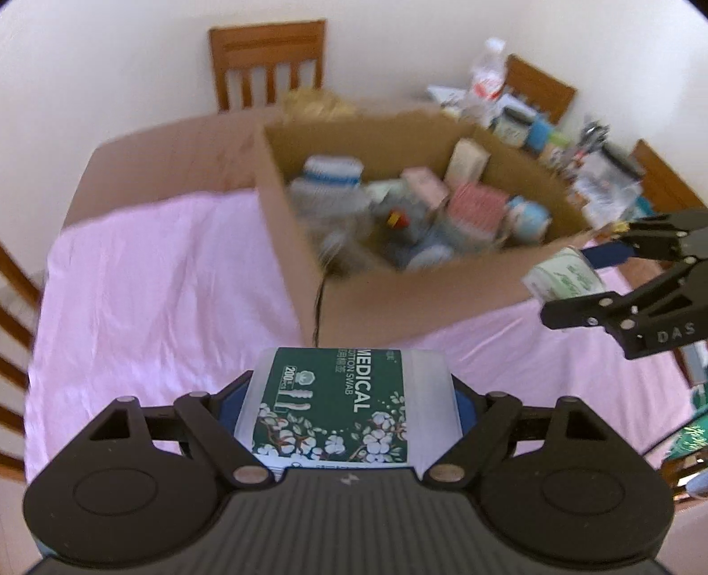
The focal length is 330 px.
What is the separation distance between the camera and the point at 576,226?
0.957ft

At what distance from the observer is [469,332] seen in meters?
0.30

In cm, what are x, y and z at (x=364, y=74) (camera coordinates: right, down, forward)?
(4.1, -79.2, 105.4)

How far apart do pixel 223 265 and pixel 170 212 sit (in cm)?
11.8

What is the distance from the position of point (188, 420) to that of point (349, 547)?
0.06 m

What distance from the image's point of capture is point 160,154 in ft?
1.43

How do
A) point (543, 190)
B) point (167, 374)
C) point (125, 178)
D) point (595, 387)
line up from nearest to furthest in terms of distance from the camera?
point (167, 374) < point (595, 387) < point (543, 190) < point (125, 178)

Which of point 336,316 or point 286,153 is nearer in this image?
point 336,316

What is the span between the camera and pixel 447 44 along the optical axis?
41.06 inches

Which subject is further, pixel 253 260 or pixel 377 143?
pixel 377 143

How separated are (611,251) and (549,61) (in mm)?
1329

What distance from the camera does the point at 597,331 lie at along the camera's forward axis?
0.32 meters

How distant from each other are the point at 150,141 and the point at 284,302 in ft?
1.44

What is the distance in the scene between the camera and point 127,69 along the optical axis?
0.67 meters

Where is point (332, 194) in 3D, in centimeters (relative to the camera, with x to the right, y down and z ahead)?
(-2.2, -9.8, 33.9)

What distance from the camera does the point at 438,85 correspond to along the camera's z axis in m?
1.19

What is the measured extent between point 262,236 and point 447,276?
0.682 ft

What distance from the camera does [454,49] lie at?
106.7 centimetres

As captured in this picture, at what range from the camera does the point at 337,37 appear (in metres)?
0.90

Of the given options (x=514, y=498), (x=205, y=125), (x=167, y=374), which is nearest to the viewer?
(x=514, y=498)

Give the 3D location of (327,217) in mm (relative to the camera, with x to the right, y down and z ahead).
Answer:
(-26, -69, 326)

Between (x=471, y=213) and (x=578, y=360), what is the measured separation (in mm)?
199

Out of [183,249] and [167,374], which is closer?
[167,374]
